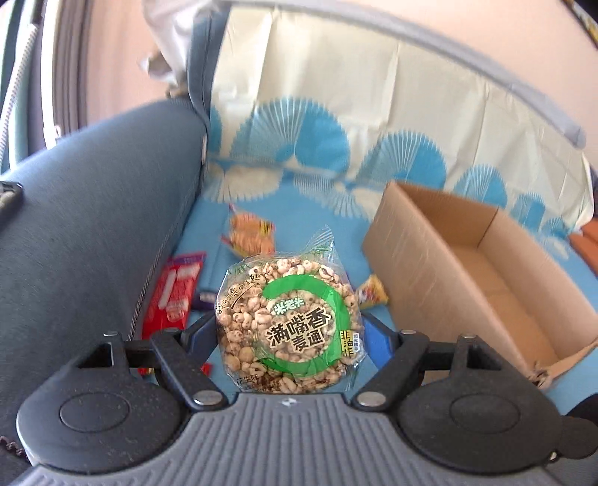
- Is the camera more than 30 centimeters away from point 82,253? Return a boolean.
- false
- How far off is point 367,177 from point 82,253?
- roughly 61.3 centimeters
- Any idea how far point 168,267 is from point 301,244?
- roughly 20.6 centimeters
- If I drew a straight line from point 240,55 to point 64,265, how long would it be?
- roughly 54.9 centimeters
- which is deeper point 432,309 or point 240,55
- point 240,55
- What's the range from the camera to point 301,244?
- roughly 44.0 centimeters
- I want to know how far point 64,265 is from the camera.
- roughly 13.3 centimeters
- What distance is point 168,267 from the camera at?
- roughly 33.6 centimeters
